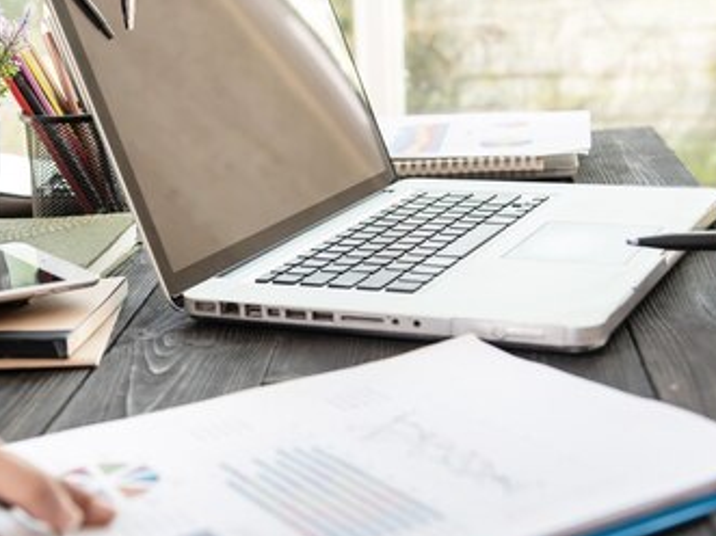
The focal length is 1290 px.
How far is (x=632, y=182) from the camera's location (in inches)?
55.6

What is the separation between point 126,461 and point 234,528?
0.38 feet

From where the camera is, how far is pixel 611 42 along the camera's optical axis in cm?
269

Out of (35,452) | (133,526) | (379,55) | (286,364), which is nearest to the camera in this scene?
(133,526)

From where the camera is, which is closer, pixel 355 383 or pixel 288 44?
pixel 355 383

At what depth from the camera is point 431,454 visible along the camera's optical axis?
677 mm

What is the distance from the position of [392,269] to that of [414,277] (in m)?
0.03

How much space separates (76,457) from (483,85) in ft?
7.04

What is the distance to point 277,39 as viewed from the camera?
1273mm

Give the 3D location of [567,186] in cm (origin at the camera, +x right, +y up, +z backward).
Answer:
(20, 8, -127)

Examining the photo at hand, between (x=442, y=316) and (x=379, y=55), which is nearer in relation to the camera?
(x=442, y=316)

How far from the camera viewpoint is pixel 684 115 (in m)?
2.71

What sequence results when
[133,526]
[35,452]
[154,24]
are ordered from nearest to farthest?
[133,526]
[35,452]
[154,24]

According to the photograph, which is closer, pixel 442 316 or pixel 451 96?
pixel 442 316

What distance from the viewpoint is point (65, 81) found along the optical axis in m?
1.32

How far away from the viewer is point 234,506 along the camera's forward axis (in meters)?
0.62

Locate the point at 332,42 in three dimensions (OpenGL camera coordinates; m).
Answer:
(-0.03, 0.24, -1.38)

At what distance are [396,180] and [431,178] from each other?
60 millimetres

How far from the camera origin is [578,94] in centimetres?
274

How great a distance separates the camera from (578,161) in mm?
1524

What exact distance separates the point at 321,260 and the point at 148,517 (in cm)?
45

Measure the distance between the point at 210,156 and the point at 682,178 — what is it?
1.90 ft

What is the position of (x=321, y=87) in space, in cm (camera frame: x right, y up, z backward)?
(-4, 18, -131)
